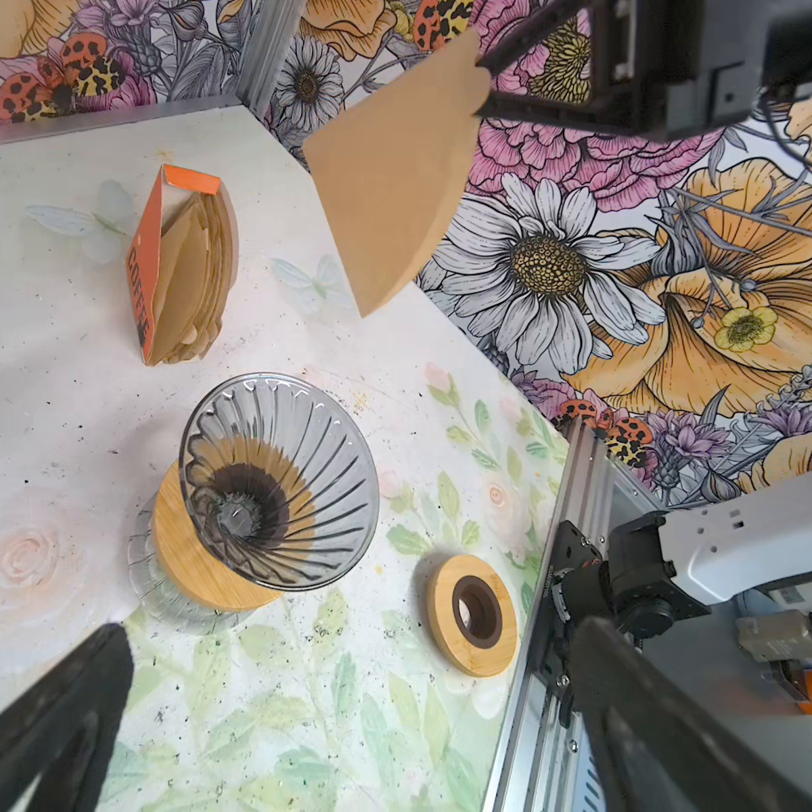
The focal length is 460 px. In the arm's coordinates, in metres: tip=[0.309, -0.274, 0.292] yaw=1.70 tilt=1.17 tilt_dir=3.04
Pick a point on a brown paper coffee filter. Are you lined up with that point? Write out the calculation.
Brown paper coffee filter: at (390, 190)
Spot straight below the gripper: (144, 726)
Offset right in the image ~ 0.032 m
Offset up in the image ~ 0.208 m
Image right, in the arm's axes = (cos(yaw), sin(yaw)) = (cos(1.70), sin(1.70)) = (-0.129, 0.992)
Image up, in the arm's axes = (-sin(yaw), cos(yaw)) = (-0.992, -0.129)
Move = offset right * image right + offset up * image up = 0.032 * (-0.129, 0.992) + 0.208 * (-0.992, -0.129) = (-0.210, 0.005) m
Target = tip + move = (0.309, -0.274) + (-0.210, 0.005) = (0.099, -0.269) m
Length of the move = sqrt((-0.210)**2 + 0.005**2) = 0.210 m
Lined up (within 0.02 m)? 0.210 >= 0.02, so no
